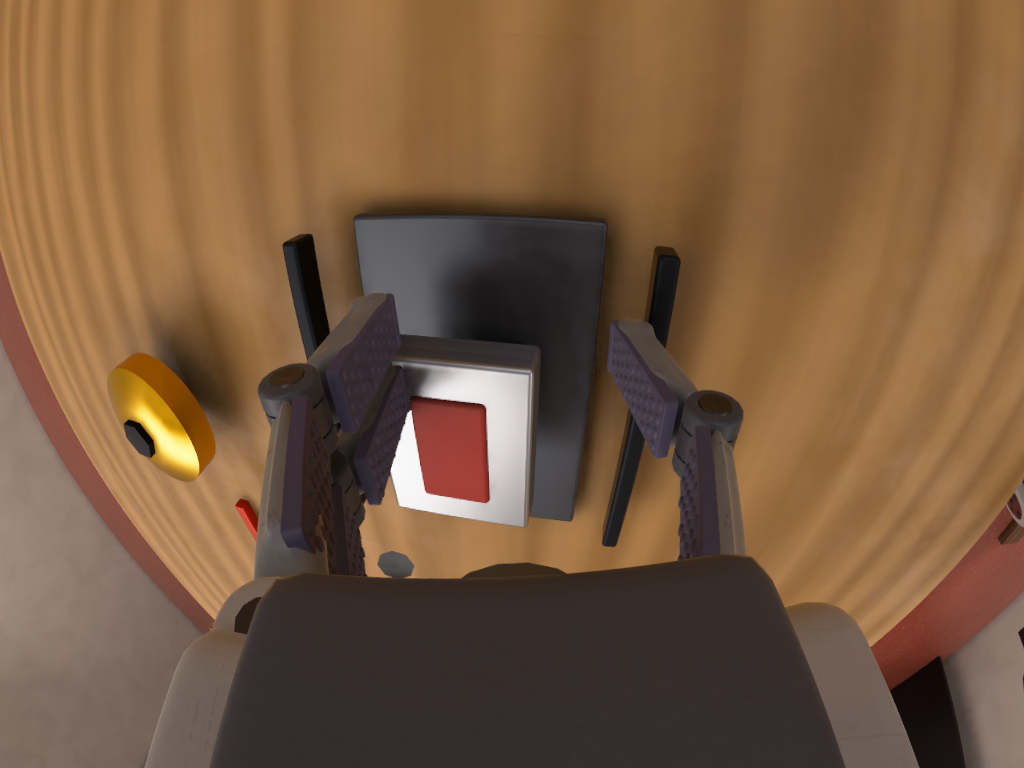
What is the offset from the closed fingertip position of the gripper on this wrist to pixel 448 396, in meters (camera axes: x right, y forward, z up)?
(-0.020, 0.018, -0.008)

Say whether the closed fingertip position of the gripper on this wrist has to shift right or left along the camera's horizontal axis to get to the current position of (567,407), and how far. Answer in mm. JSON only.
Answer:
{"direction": "right", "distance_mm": 26}

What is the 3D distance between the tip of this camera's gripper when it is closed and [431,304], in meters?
0.061

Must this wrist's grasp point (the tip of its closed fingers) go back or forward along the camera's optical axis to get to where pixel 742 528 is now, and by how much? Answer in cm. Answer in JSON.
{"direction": "back", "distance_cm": 5.9}

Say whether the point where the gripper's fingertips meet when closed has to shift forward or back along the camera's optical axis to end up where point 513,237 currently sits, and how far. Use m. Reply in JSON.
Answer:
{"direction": "forward", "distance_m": 0.023}

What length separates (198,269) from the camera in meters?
0.198

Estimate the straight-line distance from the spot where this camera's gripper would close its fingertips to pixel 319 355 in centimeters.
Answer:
5.6

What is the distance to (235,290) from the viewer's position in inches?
7.93

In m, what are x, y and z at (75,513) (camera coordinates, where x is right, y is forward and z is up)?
(-4.122, 2.624, -1.223)

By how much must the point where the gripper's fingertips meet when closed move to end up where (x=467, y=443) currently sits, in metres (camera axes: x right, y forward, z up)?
(-0.015, 0.026, -0.025)

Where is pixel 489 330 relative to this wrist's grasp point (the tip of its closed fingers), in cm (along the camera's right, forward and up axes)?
(-0.8, 4.6, 1.8)

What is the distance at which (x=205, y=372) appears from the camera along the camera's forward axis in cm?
24.1

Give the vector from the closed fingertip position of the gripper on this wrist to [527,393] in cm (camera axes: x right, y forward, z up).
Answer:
(0.6, 1.2, -0.7)

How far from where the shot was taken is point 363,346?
10.8 cm

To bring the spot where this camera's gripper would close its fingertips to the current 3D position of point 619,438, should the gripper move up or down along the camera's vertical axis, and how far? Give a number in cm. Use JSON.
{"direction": "down", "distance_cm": 3.0}

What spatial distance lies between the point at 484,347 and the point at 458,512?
77 millimetres

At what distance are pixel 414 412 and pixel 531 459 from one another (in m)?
0.046

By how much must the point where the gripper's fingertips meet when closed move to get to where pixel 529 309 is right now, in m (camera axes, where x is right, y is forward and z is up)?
(0.008, 0.038, 0.025)

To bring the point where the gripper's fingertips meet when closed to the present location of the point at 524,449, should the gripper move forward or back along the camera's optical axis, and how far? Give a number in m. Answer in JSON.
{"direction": "forward", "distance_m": 0.025}

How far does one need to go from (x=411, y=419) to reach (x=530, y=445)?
45 millimetres
